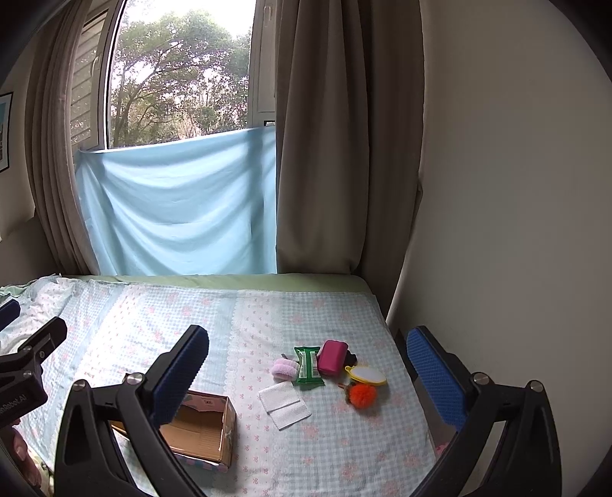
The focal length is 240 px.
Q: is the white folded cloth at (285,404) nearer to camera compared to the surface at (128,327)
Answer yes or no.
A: yes
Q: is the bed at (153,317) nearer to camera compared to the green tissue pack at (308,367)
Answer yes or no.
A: no
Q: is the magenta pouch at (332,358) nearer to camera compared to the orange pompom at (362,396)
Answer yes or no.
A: no
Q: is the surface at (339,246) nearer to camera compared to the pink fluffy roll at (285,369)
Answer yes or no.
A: no
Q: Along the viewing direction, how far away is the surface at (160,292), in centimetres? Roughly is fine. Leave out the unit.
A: 86
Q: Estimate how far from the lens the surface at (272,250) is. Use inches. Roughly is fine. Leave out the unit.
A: 47
